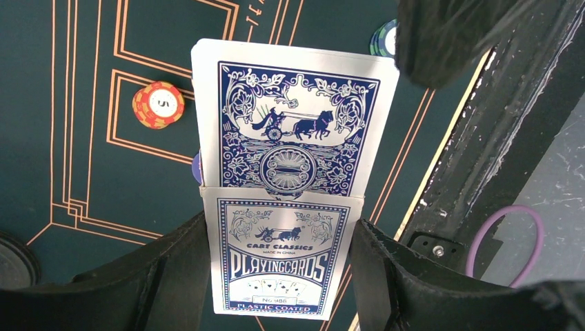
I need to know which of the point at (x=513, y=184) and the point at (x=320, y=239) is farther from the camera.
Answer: the point at (x=513, y=184)
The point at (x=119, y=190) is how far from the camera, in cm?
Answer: 34.0 centimeters
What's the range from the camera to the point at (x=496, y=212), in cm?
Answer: 33.0 centimeters
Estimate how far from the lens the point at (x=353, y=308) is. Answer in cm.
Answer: 41.5 centimeters
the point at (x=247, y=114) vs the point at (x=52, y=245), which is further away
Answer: the point at (x=52, y=245)
